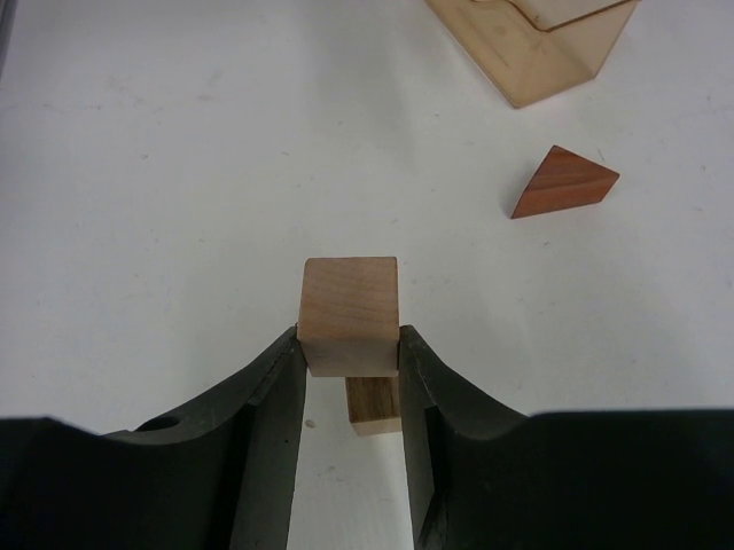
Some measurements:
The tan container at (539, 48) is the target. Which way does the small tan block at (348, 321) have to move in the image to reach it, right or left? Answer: right
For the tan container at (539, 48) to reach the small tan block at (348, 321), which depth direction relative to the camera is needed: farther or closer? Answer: closer
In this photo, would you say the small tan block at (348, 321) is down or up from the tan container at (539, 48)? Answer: down
